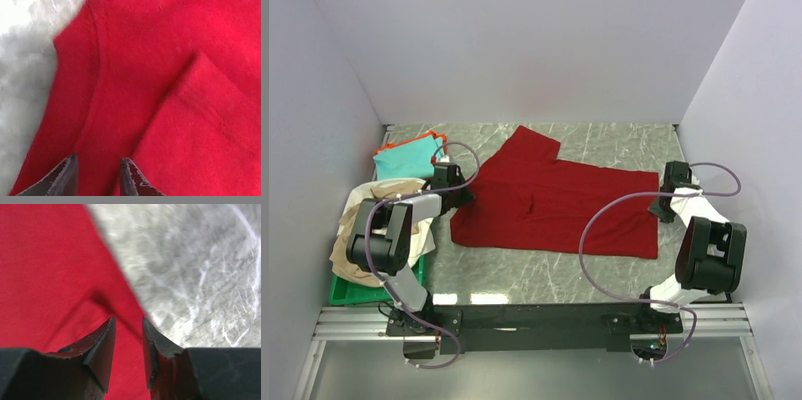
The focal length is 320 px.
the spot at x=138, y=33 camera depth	158mm
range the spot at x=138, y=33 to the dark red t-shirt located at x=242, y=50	68mm
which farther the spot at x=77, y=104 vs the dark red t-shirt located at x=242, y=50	the dark red t-shirt located at x=242, y=50
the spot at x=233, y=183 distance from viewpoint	199mm
